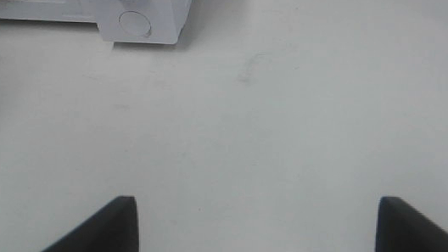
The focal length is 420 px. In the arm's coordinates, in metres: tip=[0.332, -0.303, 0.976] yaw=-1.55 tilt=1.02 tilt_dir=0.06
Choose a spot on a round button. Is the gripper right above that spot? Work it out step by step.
Round button: pixel (135, 23)
Where the gripper would land: below the image
Offset right in the image ~ -0.151 m
Offset up in the image ~ 0.342 m
Image right, in the arm's axes = (cos(yaw), sin(yaw)) = (cos(-1.55), sin(-1.55)) = (0.021, -1.000)
Image up, in the arm's axes = (-sin(yaw), cos(yaw)) = (1.000, 0.021)
Move = offset right * image right + offset up * image up = -0.151 * (0.021, -1.000) + 0.342 * (1.000, 0.021) = (0.339, 0.158) m
Goal = tip + move = (0.332, -0.303) + (0.339, 0.158) = (0.671, -0.145) m
Length of the move = sqrt(0.339**2 + 0.158**2) = 0.374 m
Lined up (within 0.02 m)? 0.374 >= 0.02, so no
